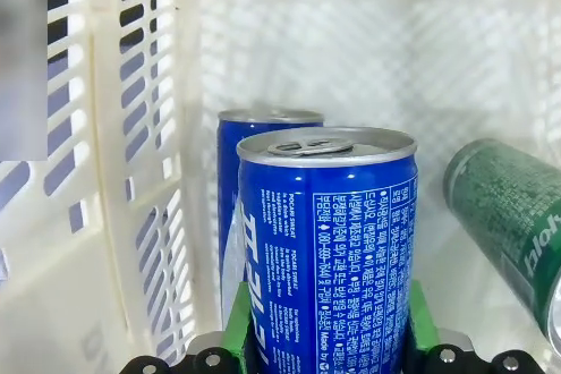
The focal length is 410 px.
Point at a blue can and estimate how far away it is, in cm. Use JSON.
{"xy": [329, 193], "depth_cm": 9.7}
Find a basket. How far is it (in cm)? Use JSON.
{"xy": [450, 27], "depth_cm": 19.9}
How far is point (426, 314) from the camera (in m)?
0.122
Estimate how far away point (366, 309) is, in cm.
10.4
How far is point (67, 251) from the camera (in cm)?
12.0
